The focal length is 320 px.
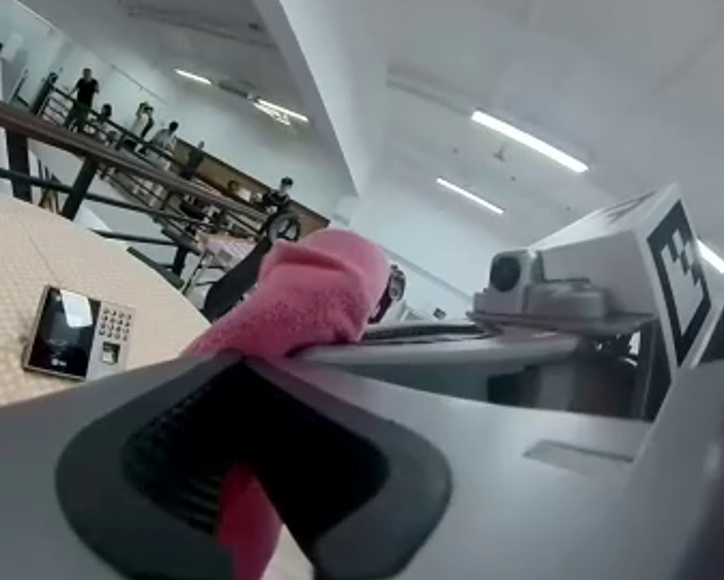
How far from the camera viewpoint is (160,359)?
62.9 cm

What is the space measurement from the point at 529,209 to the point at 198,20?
8.333 m

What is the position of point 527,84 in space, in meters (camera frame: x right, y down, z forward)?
(2.386, -2.475, 3.839)

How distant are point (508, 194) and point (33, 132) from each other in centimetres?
826.7

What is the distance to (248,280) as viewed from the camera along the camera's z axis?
54.53 inches

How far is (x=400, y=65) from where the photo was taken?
14.371 ft

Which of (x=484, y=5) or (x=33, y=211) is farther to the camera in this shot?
(x=484, y=5)

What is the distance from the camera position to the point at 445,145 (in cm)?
647.9

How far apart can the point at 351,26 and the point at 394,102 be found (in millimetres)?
3013

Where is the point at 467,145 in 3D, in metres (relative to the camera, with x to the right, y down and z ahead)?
(2.181, -2.662, 6.139)

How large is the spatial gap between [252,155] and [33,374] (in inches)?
302.34

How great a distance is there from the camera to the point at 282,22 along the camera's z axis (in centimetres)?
170.9

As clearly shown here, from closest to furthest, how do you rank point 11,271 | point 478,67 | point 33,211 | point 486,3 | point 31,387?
point 31,387, point 11,271, point 33,211, point 486,3, point 478,67

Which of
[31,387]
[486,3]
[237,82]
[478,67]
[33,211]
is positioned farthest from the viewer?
[237,82]

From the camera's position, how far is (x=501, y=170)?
655.8cm

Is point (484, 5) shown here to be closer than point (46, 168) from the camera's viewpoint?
Yes

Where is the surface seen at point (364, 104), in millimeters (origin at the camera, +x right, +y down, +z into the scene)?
(178, -2725, 4450)

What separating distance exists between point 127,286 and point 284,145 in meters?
7.172

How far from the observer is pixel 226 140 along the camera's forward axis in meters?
6.829

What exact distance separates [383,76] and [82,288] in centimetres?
530.8

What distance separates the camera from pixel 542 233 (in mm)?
7614

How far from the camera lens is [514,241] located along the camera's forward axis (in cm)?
771.5
